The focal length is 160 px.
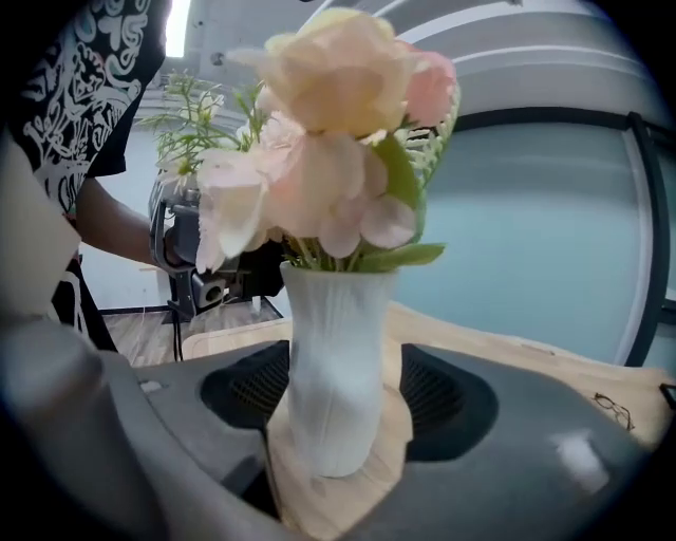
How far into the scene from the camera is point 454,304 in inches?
30.85

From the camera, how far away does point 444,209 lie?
0.798 meters

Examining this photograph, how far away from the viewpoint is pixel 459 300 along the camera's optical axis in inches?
29.95

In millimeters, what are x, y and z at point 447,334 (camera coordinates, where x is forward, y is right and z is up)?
(438, 345, -221)

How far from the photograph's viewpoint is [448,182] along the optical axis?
757 millimetres

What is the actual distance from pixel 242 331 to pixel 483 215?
44.77 inches

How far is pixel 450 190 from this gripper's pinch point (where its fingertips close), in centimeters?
102.7

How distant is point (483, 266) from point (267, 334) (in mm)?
990

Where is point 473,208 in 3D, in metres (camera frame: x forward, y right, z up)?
(0.674, 0.703, 0.304)

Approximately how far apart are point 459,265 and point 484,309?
0.881 feet

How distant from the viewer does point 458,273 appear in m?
0.763

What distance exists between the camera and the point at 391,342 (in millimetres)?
415

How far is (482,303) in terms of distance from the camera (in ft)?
2.188

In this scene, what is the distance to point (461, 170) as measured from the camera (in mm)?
690

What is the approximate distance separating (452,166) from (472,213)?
30.6 cm

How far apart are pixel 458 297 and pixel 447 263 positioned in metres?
0.202

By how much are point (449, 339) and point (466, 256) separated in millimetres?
546

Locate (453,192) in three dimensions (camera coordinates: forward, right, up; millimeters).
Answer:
(743, 636, 413)

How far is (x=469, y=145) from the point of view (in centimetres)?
62.0
